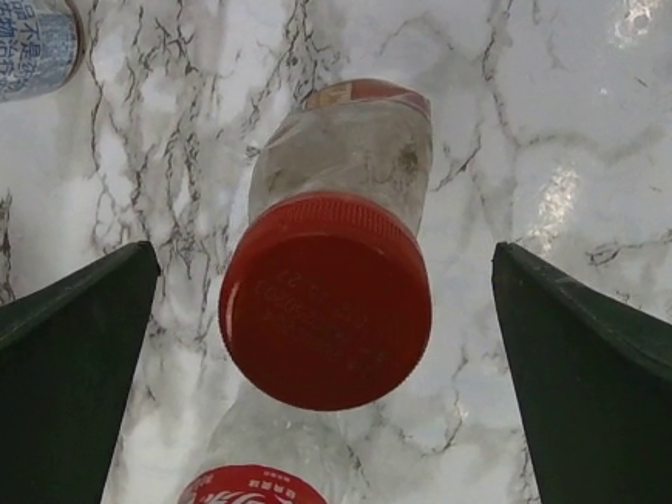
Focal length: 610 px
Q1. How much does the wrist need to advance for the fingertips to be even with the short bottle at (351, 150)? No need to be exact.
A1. 19 mm

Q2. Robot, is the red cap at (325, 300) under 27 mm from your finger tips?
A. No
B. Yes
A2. A. No

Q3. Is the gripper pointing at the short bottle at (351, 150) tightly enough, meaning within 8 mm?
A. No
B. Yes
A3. A. No

